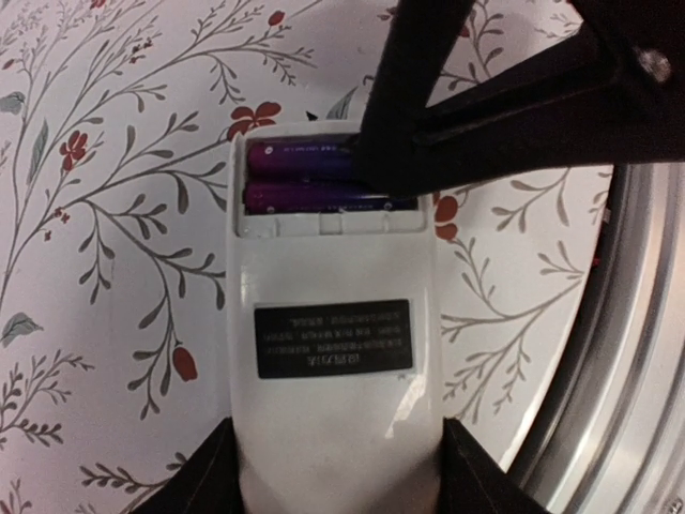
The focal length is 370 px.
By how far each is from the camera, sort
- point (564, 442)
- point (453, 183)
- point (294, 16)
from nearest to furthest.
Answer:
point (453, 183) < point (564, 442) < point (294, 16)

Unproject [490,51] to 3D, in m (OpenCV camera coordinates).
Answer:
(0.058, -0.077, 0.117)

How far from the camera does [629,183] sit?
111 millimetres

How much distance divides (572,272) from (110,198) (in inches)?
6.18

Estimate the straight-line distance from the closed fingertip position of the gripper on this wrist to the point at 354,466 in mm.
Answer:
16

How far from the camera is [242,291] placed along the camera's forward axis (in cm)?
8.5

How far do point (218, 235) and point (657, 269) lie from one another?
16.0cm

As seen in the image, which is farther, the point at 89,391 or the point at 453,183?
the point at 89,391

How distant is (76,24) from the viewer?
0.12m

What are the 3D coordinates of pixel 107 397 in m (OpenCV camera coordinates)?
(-0.076, 0.048, 0.097)

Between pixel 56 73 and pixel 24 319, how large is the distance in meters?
0.11

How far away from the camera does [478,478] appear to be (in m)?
0.06

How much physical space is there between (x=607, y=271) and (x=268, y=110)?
130 millimetres

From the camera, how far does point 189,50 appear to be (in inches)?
4.58

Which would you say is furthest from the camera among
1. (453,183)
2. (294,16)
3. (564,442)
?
(294,16)

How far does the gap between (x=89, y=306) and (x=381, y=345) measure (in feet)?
0.31

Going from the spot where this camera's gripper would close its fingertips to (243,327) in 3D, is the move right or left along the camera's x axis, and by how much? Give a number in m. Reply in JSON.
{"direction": "left", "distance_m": 0.023}

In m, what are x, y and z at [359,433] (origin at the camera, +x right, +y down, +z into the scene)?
(0.005, 0.043, 0.080)

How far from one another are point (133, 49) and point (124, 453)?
151 millimetres

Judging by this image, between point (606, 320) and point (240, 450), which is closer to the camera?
point (240, 450)

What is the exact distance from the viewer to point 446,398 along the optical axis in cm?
9.9

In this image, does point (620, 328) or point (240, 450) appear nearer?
point (240, 450)

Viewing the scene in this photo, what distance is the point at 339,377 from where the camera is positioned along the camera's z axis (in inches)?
3.22

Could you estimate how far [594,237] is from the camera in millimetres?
106

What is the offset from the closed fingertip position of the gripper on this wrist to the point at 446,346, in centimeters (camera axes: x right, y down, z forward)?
(3.1, -2.4, 0.7)

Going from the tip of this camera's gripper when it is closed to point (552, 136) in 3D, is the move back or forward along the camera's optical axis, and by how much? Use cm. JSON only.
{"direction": "back", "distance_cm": 3.8}

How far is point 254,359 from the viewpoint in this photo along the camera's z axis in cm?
8.2
